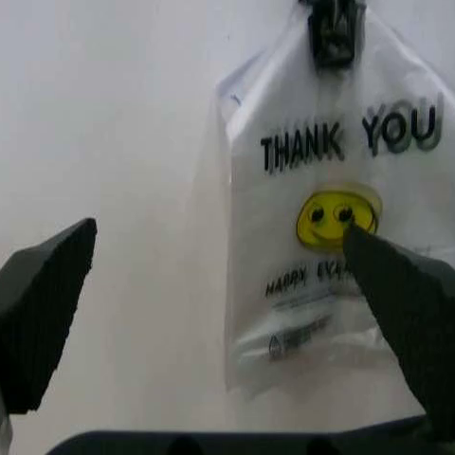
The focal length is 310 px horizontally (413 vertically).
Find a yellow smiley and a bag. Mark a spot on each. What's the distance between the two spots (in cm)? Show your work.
Yellow smiley: at (327, 213), depth ≈ 42.7 cm
Bag: at (372, 142), depth ≈ 39.7 cm
Gap in the image plane ≈ 8.1 cm
Depth gap = 42.7 - 39.7 = 3.0 cm
Total distance = sqrt(gap in the image plane^2 + depth gap^2) = sqrt(8.1^2 + 3.0^2) = 8.6 cm
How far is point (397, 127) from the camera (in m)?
0.387
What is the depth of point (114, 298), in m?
0.450
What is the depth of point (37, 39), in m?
0.369
